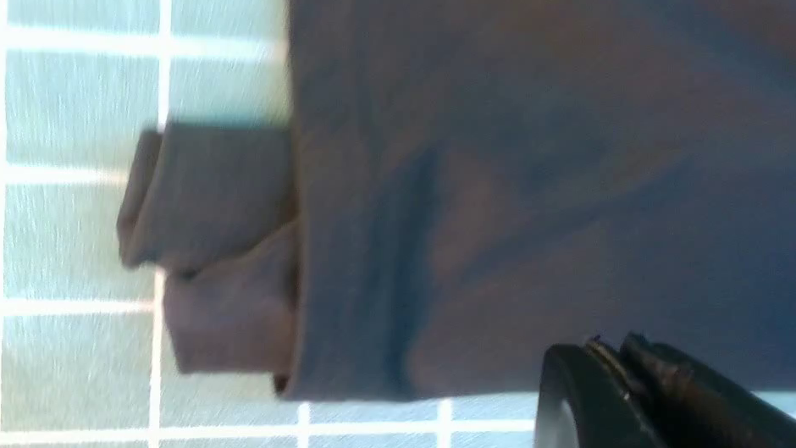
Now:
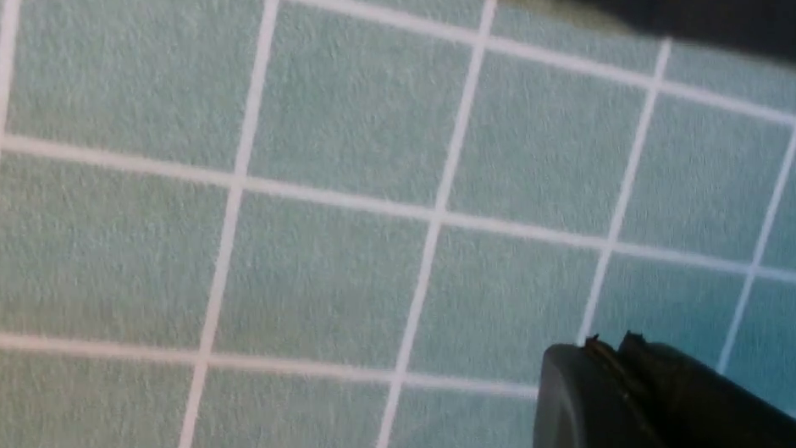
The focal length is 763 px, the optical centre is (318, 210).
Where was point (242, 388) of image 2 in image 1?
out of view
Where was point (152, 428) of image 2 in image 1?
out of view
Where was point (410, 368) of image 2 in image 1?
out of view
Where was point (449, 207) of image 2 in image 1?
out of view
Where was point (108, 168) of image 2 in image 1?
out of view
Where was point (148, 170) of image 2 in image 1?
out of view
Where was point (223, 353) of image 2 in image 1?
out of view
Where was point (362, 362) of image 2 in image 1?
out of view
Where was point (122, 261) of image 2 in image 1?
out of view
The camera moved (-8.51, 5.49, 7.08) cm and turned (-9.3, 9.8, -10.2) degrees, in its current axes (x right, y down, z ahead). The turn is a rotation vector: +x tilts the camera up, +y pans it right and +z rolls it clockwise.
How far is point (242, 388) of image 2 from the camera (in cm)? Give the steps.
Same point in image 1: out of view, so can't triangulate
Estimated depth ~ 17.6 cm
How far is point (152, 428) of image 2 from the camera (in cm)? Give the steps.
Same point in image 1: out of view, so can't triangulate
Estimated depth ~ 17.2 cm
